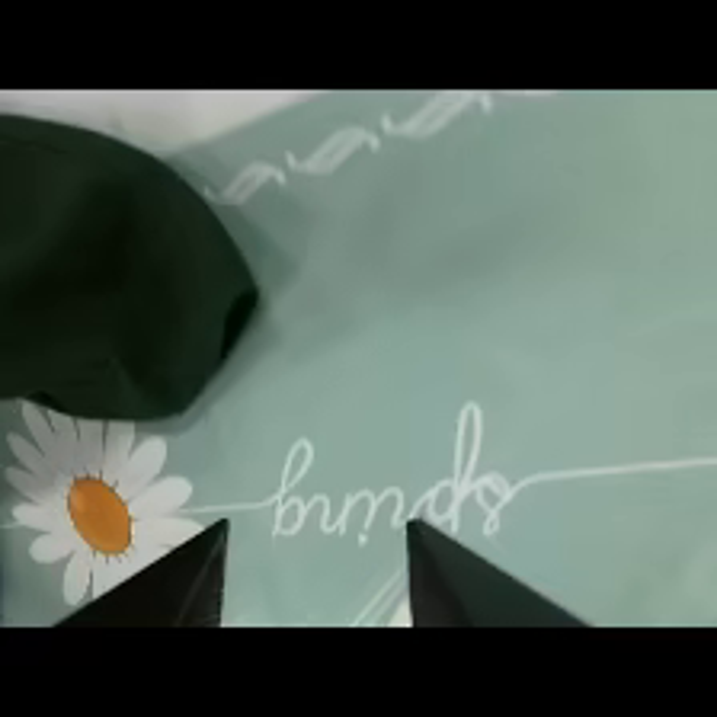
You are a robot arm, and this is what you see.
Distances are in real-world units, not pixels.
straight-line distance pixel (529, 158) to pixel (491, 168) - 1.1 centimetres.
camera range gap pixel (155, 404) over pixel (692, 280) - 10.4 centimetres.
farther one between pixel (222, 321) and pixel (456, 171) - Pixel (222, 321).
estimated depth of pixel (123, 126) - 27.5 centimetres.
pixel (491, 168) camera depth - 21.6 centimetres.
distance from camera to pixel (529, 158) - 21.0 centimetres.
